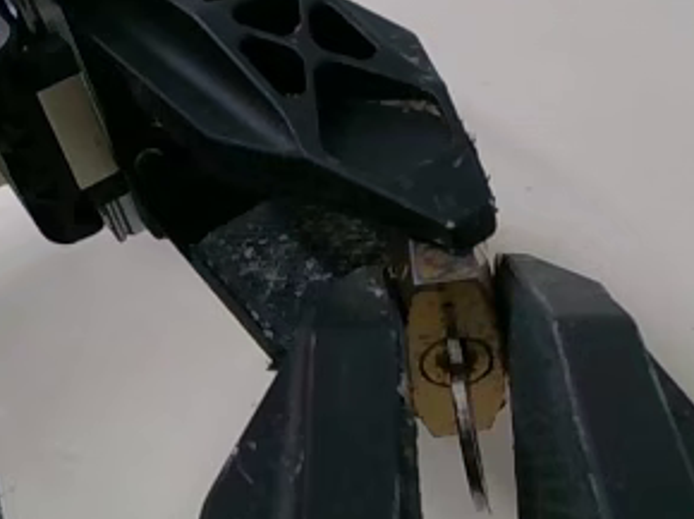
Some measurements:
Question: Camera-to-point <226, 508> range? Tell me briefly.
Answer: Estimated at 0.068 m.

Question: Of point <331, 159> and point <625, 247>, is the latter farther from the camera? Write 1 for yes and 0 for no.
Answer: 1

Question: Find the depth of point <166, 1>. Tell me briefly.
Answer: Close to 0.117 m.

